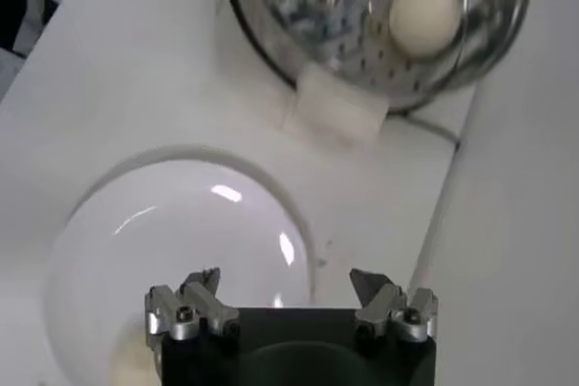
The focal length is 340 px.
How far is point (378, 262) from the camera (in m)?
0.51
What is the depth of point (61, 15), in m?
0.41
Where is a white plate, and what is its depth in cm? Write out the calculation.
Location: (184, 217)
Edge pixels: (45, 306), (286, 211)
Size in pixels = sqrt((286 - 45)^2 + (306 - 211)^2) = 259 px
True size ≈ 30.7 cm
Distance from the camera = focal length * true size / size in pixels = 340 * 30.7 / 259 = 40.3 cm
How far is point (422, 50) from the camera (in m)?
0.36
